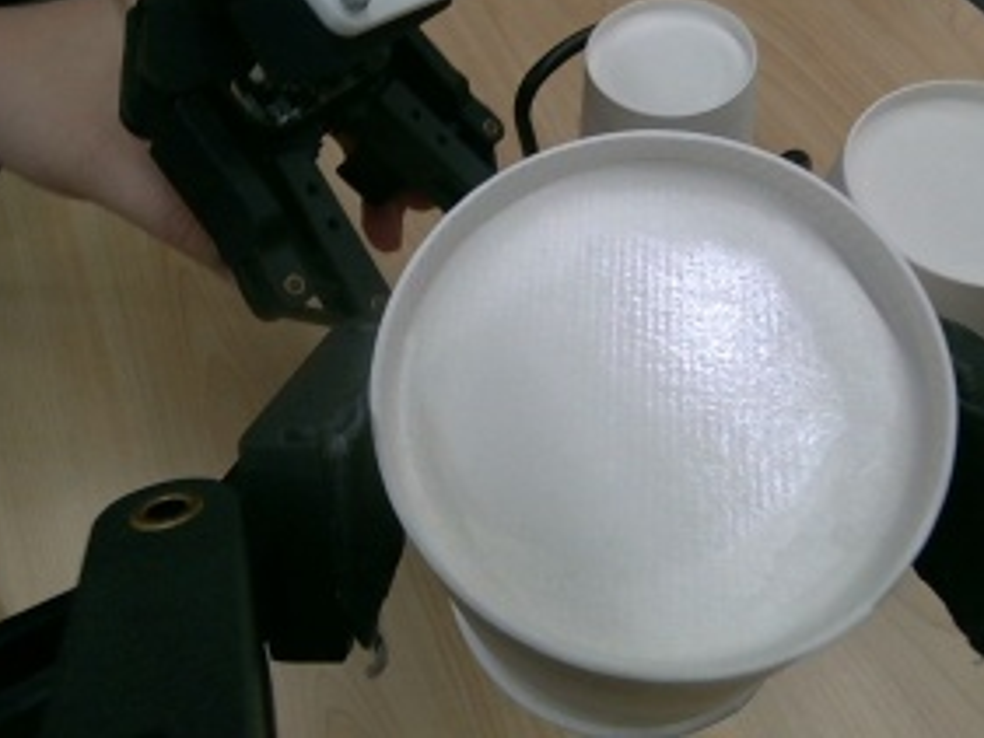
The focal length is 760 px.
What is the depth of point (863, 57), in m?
0.440
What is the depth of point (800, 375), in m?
0.079
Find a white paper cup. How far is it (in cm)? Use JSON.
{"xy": [660, 424], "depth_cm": 7.7}
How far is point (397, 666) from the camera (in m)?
0.297
